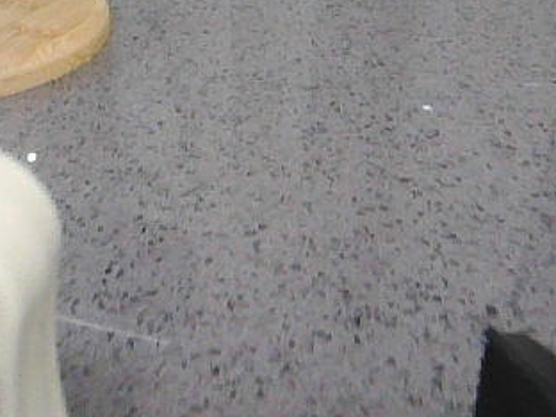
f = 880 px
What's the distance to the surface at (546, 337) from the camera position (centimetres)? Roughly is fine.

Around 21 cm.

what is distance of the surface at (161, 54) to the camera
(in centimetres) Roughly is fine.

It's 34 cm away.

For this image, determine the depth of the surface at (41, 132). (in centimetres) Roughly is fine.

29 cm.

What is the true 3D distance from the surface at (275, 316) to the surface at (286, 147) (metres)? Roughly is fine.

0.08 m

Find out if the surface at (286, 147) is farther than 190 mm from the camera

Yes.

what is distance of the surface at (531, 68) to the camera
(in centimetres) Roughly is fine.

I'd estimate 33 cm.

